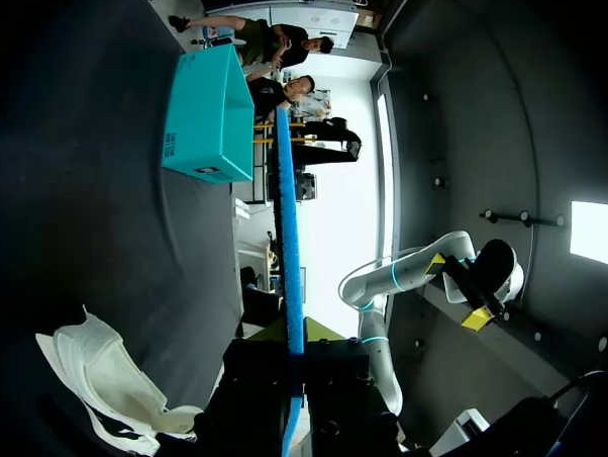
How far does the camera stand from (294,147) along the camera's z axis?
235.8 cm

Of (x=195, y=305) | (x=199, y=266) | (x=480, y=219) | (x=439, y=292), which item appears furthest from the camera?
(x=439, y=292)

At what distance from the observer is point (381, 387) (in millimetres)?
421

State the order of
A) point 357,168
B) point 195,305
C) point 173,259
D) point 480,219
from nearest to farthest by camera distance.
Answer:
1. point 173,259
2. point 195,305
3. point 480,219
4. point 357,168

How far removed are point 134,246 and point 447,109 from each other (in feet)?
11.543

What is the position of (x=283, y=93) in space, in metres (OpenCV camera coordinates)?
(-0.169, -1.163, 1.568)

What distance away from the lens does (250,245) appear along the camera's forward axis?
125.63 inches

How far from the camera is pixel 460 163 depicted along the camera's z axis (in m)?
2.227

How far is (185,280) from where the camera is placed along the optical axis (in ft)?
1.519

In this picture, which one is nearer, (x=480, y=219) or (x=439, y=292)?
(x=480, y=219)

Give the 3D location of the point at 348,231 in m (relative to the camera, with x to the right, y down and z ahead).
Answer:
(0.710, 0.038, 3.325)

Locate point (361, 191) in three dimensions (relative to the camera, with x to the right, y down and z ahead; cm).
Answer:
(91.1, -59.1, 329.4)

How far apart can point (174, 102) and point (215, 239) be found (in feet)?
1.608

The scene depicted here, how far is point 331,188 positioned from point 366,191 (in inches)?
22.59

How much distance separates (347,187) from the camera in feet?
10.715

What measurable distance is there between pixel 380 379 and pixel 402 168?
3.129 m

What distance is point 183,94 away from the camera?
33.7 cm

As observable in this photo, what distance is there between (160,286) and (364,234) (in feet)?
10.705

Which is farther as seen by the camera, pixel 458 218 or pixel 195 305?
pixel 458 218

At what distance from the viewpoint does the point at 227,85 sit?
0.513m

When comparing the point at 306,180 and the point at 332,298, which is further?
the point at 332,298

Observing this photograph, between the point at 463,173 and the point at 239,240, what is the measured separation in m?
3.389

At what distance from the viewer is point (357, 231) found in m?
3.340
